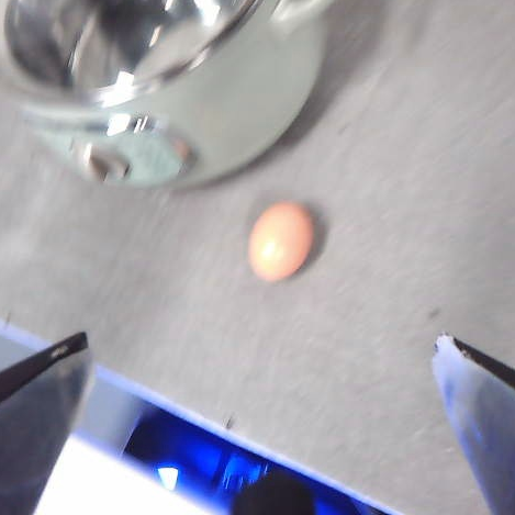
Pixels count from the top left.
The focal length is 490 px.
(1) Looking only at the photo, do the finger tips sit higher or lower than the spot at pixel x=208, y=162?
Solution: Lower
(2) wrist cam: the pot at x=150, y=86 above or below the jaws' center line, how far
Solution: 57 mm up
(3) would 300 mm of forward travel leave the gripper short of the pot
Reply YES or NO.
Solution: NO
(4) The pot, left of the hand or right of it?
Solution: Left
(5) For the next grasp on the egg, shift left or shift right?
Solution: Right
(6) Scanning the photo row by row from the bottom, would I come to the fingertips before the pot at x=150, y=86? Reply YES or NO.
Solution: YES
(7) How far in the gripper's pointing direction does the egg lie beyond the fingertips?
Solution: 215 mm
